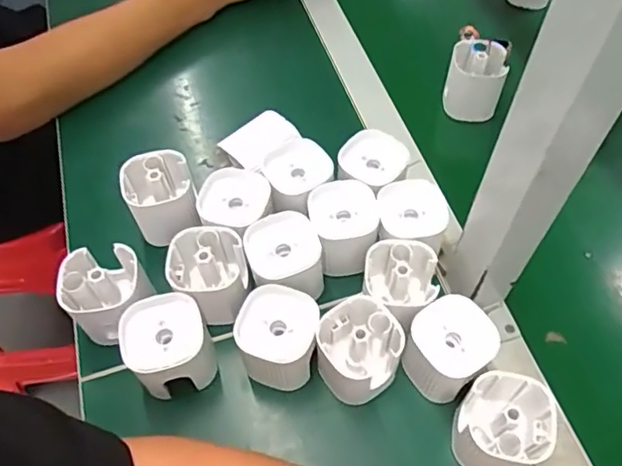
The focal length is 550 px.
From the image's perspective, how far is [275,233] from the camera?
43.5 centimetres

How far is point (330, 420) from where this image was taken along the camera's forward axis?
16.75 inches

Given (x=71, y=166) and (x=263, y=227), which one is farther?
(x=71, y=166)

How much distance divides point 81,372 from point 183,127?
0.861 ft

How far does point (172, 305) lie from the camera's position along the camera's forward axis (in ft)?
1.338

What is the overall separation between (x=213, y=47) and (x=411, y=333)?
44.3 centimetres

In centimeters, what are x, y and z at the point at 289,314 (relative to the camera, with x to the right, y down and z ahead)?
(-1.5, 5.8, 40.1)

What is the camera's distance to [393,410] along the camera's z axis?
42.1 cm

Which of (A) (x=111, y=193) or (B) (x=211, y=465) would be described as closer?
(B) (x=211, y=465)

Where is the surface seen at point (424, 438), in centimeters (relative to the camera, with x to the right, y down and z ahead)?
(8.6, 15.5, 41.4)

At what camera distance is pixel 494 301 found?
449 millimetres

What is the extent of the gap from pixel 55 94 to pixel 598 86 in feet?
1.684

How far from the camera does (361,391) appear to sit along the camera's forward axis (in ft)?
1.331

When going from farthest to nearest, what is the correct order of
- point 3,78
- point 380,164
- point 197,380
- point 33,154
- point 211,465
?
point 33,154 > point 3,78 > point 380,164 > point 197,380 > point 211,465

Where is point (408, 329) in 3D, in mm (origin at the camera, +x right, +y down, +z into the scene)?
(69, 68, 389)

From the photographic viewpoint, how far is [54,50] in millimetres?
559

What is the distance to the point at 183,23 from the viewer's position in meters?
0.669

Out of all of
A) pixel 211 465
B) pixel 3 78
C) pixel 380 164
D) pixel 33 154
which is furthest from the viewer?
pixel 33 154

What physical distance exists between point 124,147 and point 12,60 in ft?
0.406

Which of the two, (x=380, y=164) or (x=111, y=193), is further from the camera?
(x=111, y=193)

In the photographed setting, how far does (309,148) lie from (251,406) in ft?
0.709

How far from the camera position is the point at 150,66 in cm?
63.0

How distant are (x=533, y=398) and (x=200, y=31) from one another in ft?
1.766
